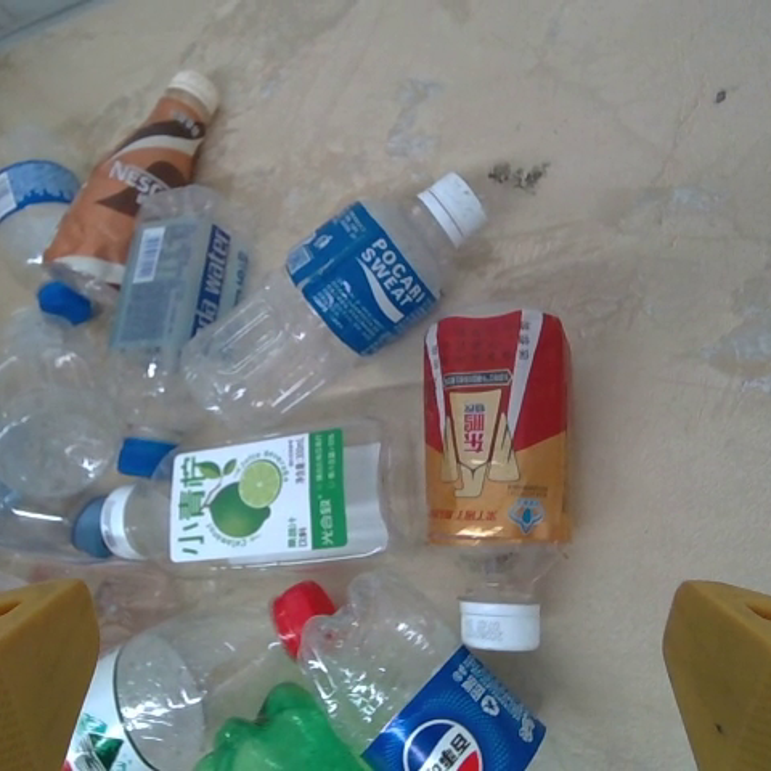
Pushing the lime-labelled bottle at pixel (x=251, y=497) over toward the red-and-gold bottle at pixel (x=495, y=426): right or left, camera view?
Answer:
right
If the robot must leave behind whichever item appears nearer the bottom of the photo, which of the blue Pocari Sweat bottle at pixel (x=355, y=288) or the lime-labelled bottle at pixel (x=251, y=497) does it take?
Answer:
the blue Pocari Sweat bottle
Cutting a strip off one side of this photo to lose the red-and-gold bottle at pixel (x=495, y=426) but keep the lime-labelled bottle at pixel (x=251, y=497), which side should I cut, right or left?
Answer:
right
